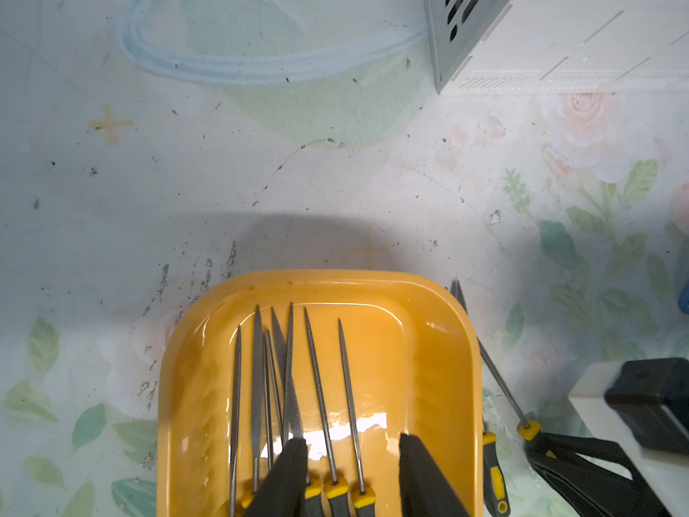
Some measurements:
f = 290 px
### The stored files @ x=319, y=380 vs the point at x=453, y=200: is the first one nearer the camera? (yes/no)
yes

